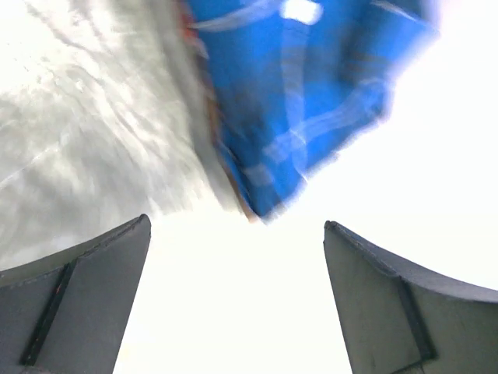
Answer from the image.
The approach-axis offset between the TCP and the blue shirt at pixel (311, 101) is 122mm.
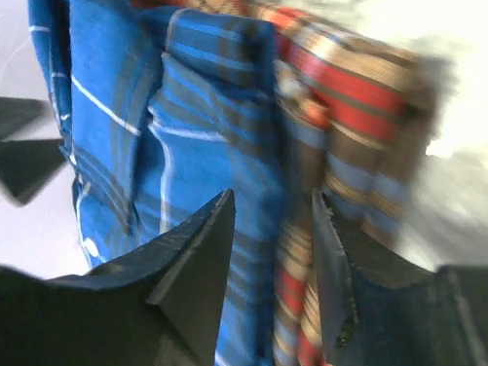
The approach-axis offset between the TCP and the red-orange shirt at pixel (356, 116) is 11mm.
